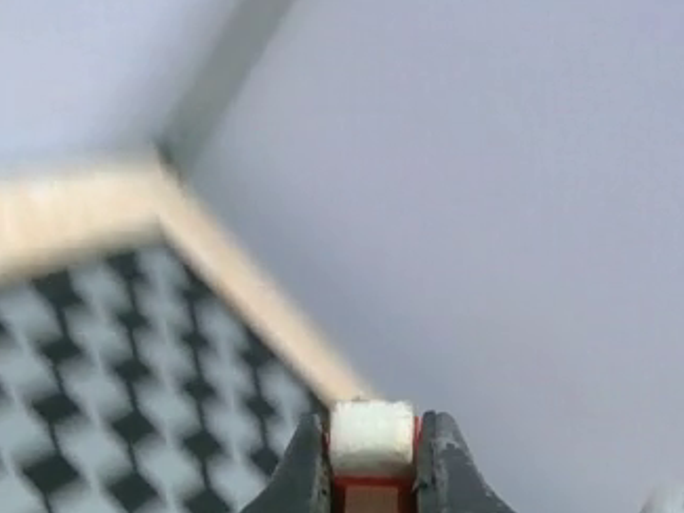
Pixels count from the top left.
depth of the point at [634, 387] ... 75.5 centimetres
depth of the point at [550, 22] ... 74.4 centimetres
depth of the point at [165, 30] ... 80.3 centimetres
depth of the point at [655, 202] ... 72.3 centimetres
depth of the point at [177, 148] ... 93.9 centimetres
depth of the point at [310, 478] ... 11.1 centimetres
